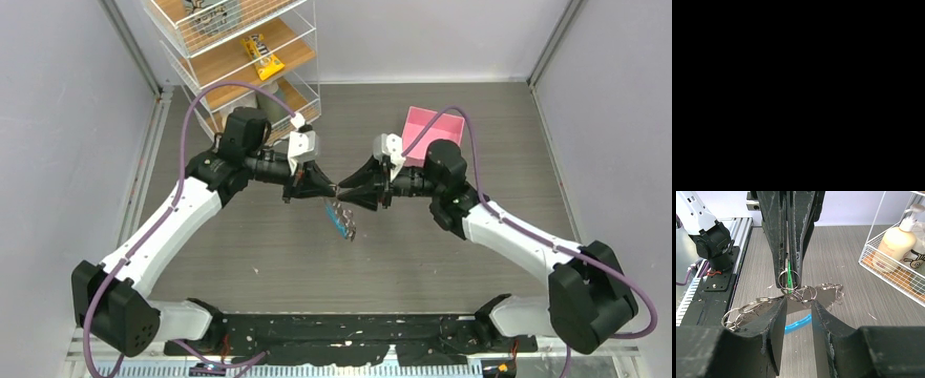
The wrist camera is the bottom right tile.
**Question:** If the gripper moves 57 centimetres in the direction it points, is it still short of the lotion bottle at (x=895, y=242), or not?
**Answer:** No

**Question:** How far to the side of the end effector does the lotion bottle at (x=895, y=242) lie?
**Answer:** 0.247 metres to the right

